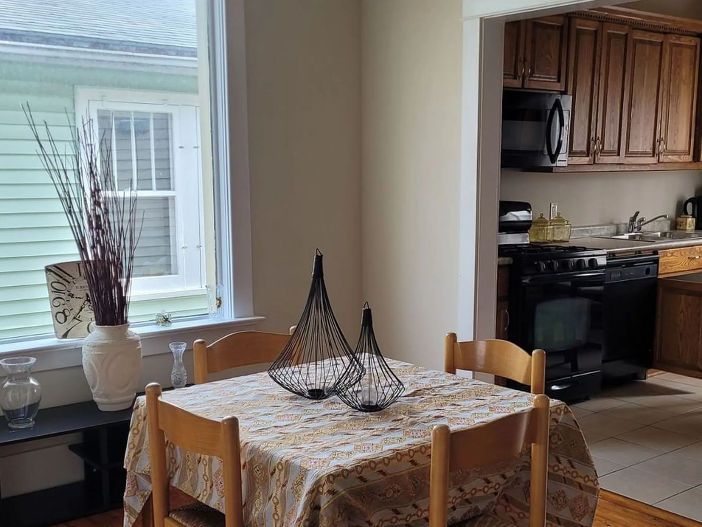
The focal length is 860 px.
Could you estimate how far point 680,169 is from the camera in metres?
6.07

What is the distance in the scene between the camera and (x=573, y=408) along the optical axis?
4.90 meters

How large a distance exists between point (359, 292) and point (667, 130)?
2655 mm

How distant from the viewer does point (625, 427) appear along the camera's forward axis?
453cm

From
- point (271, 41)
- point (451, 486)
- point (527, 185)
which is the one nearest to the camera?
point (451, 486)

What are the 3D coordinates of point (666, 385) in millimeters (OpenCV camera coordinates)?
(2048, 788, 5440)

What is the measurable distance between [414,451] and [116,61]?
252 cm

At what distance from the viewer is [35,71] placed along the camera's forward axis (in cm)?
362

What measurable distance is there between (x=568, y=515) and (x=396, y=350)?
2126 millimetres

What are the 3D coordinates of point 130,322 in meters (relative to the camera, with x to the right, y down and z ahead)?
(-1.00, 0.27, 3.93)

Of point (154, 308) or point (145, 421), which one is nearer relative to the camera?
point (145, 421)

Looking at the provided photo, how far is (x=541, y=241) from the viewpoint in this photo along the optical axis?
5.30 metres

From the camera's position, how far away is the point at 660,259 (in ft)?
17.6

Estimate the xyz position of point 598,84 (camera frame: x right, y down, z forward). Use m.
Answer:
(1.52, -1.10, 5.27)

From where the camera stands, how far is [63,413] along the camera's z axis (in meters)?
3.57

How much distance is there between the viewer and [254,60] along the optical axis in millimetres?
4102

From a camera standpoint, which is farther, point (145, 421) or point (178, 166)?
point (178, 166)

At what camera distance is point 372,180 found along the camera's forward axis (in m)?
4.48

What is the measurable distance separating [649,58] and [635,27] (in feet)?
0.78

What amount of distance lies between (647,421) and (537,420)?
2912 mm

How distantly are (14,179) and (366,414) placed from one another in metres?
2.04

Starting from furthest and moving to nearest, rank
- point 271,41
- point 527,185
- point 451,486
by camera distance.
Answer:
1. point 527,185
2. point 271,41
3. point 451,486

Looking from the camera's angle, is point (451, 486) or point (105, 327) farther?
point (105, 327)
